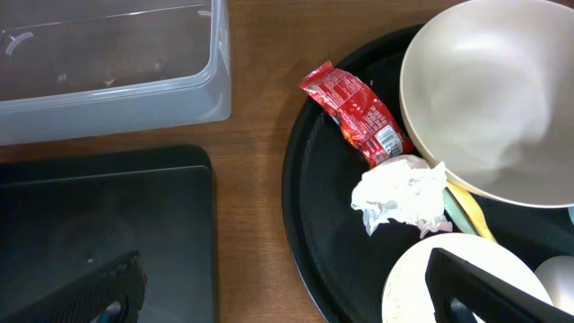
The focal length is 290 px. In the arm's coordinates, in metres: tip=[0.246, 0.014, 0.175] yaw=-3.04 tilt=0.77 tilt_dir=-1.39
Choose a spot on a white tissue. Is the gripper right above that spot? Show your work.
White tissue: pixel (397, 192)
Going straight down, the gripper lands at: (300, 259)
Gap right in the image ~ 0.083 m
Gap up in the image ~ 0.055 m
Image right, in the arm's axes = (cos(yaw), sin(yaw)) = (cos(-3.04), sin(-3.04)) = (-0.995, -0.101)
Image up, in the arm's axes = (-sin(yaw), cos(yaw)) = (0.101, -0.995)
Move = gap right * image right + gap up * image up = 0.083 * (-0.995, -0.101) + 0.055 * (0.101, -0.995) = (-0.077, -0.063) m
Target = tip + move = (0.246, 0.014) + (-0.077, -0.063) = (0.169, -0.049) m
Distance to move = sqrt((-0.077)**2 + (-0.063)**2) = 0.099 m
Lined up (within 0.02 m)? 0.099 >= 0.02, so no
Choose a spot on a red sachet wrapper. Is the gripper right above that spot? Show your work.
Red sachet wrapper: pixel (347, 99)
Going straight down, the gripper lands at: (300, 259)
Gap right in the image ~ 0.046 m
Gap up in the image ~ 0.144 m
Image right, in the arm's axes = (cos(yaw), sin(yaw)) = (cos(-3.04), sin(-3.04)) = (-0.995, -0.101)
Image up, in the arm's axes = (-sin(yaw), cos(yaw)) = (0.101, -0.995)
Move = gap right * image right + gap up * image up = 0.046 * (-0.995, -0.101) + 0.144 * (0.101, -0.995) = (-0.031, -0.148) m
Target = tip + move = (0.246, 0.014) + (-0.031, -0.148) = (0.215, -0.134) m
Distance to move = sqrt((-0.031)**2 + (-0.148)**2) = 0.151 m
Lined up (within 0.02 m)? 0.151 >= 0.02, so no
